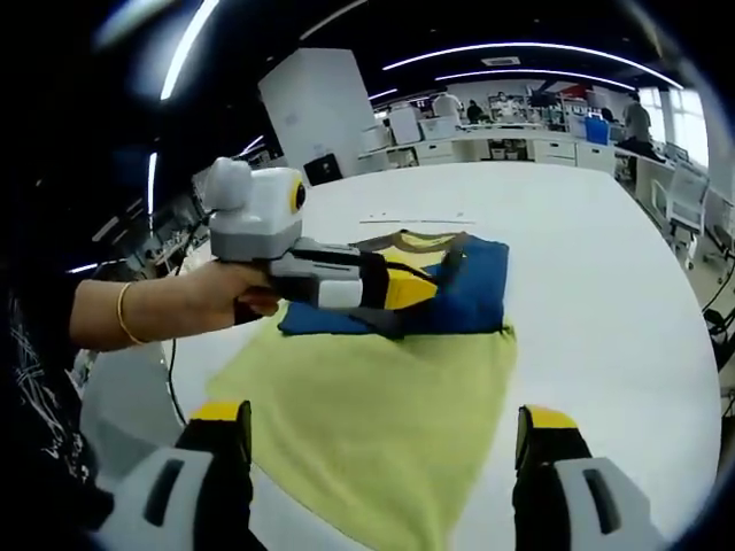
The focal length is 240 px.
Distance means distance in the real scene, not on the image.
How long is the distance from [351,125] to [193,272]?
3370 mm

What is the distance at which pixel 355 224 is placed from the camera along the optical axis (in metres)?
0.596

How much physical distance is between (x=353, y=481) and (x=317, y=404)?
0.304 feet

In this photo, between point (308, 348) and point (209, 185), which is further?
point (308, 348)

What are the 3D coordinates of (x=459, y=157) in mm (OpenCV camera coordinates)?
(815, -1405, 2094)

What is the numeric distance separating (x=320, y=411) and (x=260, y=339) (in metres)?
0.184

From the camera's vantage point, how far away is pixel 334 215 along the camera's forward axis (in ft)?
2.382

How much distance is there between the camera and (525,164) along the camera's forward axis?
706mm

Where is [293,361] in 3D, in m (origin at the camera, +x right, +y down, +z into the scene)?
(-0.110, 0.084, 0.286)

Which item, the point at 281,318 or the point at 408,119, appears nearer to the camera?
the point at 281,318

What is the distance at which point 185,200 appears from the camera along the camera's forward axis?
13.526 ft

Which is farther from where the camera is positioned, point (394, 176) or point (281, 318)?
point (394, 176)

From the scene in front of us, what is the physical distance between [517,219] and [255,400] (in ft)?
1.717

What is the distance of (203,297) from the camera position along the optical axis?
0.152 meters

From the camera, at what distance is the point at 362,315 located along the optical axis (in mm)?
310

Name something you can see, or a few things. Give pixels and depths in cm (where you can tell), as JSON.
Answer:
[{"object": "blue garment", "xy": [477, 293], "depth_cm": 27.7}, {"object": "large white table", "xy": [620, 264]}, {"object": "yellow-green template sheet", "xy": [368, 402], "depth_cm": 21.6}]

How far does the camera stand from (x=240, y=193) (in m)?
0.135

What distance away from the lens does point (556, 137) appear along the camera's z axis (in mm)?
1397
